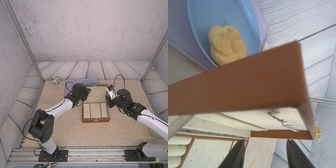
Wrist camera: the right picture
Out of the bread roll @ (225, 46) and the blue plate @ (218, 17), the TCP is closer to the bread roll.
